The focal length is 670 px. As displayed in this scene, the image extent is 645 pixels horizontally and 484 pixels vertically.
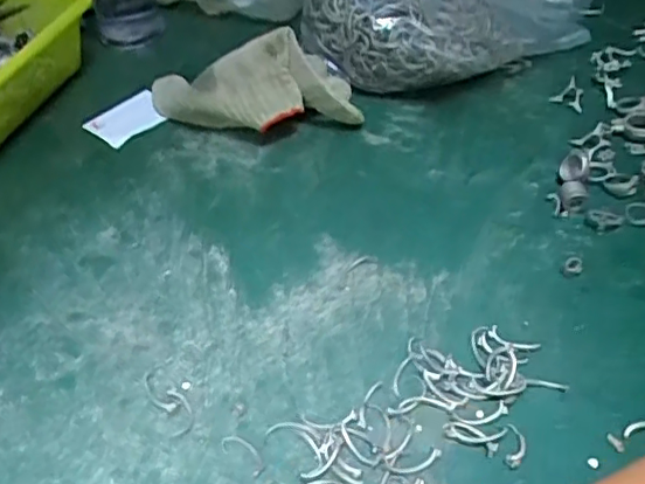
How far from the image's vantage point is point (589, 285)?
16.83 inches

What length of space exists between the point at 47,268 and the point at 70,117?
0.19 metres

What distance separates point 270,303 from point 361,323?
0.203ft

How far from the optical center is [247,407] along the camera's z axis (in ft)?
1.26

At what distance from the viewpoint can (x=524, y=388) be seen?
37.9 centimetres

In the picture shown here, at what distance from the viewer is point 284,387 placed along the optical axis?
39.6cm

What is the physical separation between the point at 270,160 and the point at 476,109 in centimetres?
18.8

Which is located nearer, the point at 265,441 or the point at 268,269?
the point at 265,441

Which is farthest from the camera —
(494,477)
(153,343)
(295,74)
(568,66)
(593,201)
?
(568,66)

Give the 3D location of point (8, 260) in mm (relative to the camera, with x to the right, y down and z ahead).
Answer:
(-225, 13, 483)

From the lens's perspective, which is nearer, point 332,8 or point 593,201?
point 593,201

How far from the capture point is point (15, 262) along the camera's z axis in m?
0.48

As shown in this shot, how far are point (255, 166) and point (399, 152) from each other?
11.8cm

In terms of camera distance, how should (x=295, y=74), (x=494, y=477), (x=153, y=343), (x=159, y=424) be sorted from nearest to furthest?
(x=494, y=477) < (x=159, y=424) < (x=153, y=343) < (x=295, y=74)

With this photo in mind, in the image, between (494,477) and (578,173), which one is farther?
(578,173)

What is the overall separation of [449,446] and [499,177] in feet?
0.75

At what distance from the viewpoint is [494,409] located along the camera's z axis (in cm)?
37.3

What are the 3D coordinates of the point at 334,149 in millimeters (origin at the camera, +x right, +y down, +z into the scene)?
(10, -76, 553)

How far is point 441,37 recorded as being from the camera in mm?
573

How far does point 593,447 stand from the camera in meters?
0.36

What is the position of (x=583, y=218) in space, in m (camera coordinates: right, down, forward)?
(0.184, -0.017, 0.474)

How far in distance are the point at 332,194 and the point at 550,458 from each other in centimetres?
24.8

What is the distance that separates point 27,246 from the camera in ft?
1.60
